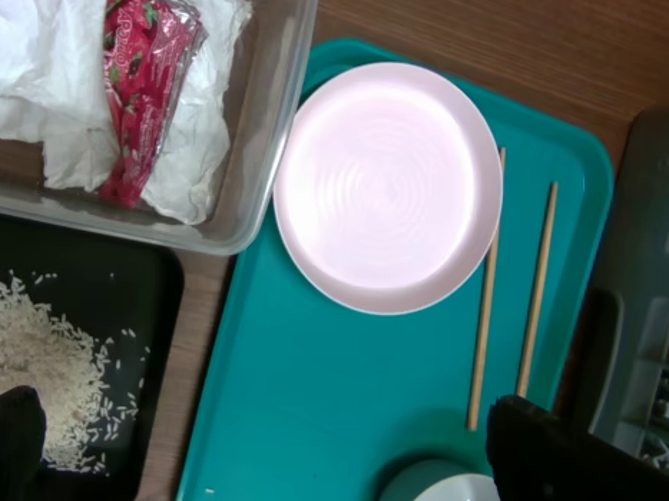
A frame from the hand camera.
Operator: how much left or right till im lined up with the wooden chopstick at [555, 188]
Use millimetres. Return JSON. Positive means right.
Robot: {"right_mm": 250}
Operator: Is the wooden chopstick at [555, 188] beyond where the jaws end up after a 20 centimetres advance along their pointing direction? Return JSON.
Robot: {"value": true}
